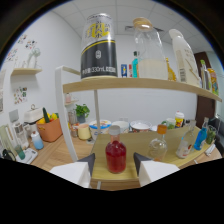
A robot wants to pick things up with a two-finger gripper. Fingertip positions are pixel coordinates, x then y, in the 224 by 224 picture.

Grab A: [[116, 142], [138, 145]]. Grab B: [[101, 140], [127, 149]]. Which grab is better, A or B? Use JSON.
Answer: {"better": "B", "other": "finger_hits_object"}

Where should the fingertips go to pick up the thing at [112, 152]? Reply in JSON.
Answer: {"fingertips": [[102, 144], [127, 144]]}

